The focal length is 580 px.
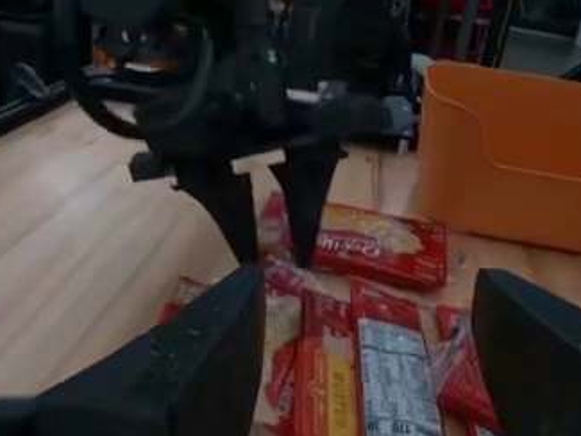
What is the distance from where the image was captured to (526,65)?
4.19 meters

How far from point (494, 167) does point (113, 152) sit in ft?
1.24

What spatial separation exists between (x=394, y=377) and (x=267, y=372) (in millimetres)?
65

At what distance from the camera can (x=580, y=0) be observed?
16.068 feet

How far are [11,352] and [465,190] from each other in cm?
36.6

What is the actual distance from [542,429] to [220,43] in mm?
308

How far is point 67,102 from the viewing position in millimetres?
722

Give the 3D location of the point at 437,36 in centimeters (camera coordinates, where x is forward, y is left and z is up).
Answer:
(273.9, -71.4, 88.2)

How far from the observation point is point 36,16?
9.691ft

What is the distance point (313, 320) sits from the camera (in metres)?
0.33

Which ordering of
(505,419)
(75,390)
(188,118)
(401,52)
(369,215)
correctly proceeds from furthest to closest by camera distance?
(401,52) → (369,215) → (188,118) → (505,419) → (75,390)

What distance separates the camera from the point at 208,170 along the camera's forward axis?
37.5 centimetres

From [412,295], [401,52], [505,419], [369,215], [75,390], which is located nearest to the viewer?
[75,390]

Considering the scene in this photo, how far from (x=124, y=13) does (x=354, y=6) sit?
0.38 m

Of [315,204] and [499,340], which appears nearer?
[499,340]

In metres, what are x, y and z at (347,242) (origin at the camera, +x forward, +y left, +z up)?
(0.457, -0.046, -0.019)

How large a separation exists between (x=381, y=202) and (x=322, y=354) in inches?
10.95

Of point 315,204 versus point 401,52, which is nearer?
point 315,204

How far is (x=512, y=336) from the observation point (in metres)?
0.09

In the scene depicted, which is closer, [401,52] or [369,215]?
[369,215]

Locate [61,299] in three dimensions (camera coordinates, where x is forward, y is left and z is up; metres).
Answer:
(0.381, 0.145, -0.052)

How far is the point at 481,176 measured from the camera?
49.0 cm

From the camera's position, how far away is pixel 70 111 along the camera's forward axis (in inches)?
27.54
